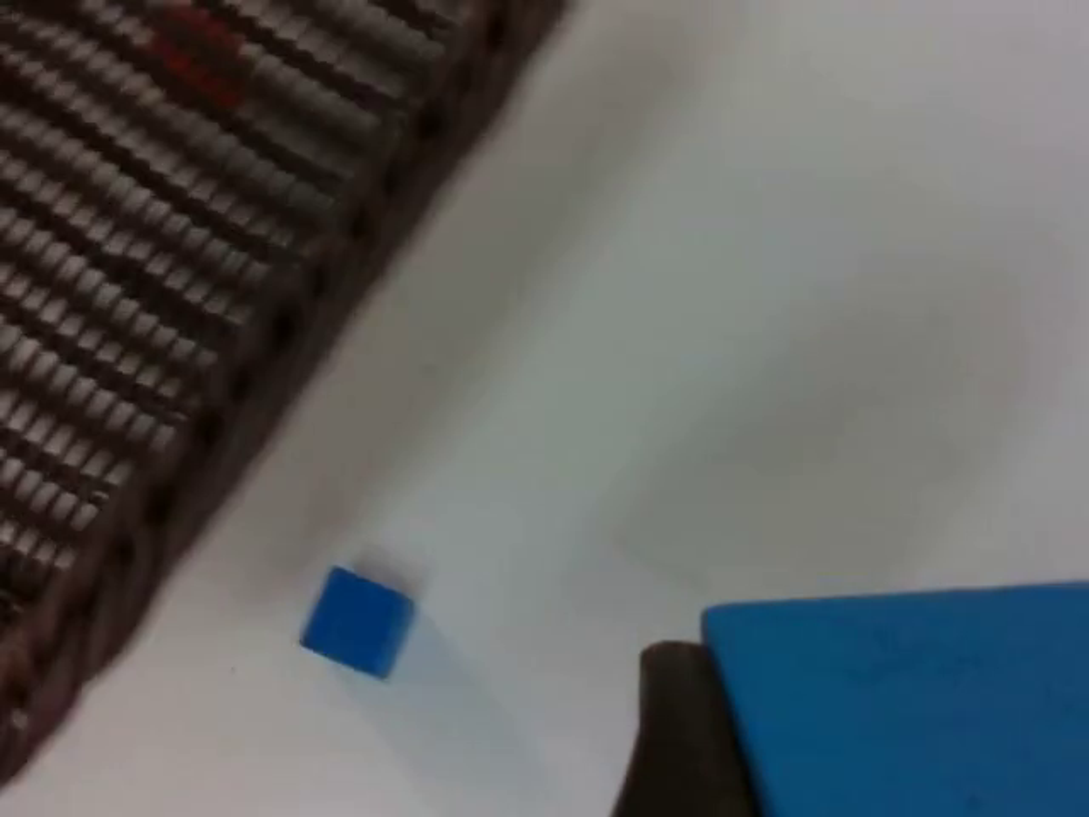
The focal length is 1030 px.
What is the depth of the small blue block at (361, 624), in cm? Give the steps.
True size ≈ 3.3 cm
Endpoints: (317, 605), (401, 641)
Size in the image = sqrt((401 - 317)^2 + (641 - 605)^2) = 91 px
Depth = focal length * true size / size in the image = 1030 * 3.3 / 91 = 37.4 cm
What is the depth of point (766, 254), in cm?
41.6
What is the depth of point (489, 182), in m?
0.425
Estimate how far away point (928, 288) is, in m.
0.413
